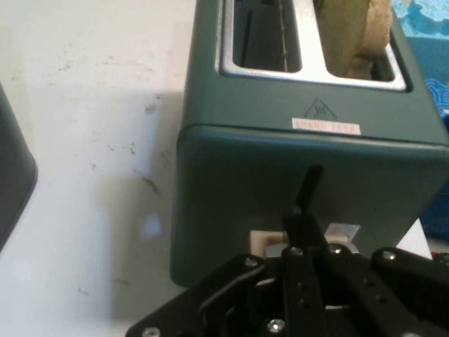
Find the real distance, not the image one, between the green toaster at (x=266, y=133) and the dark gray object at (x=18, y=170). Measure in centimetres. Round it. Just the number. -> 22
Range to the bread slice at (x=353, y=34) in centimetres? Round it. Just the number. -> 24
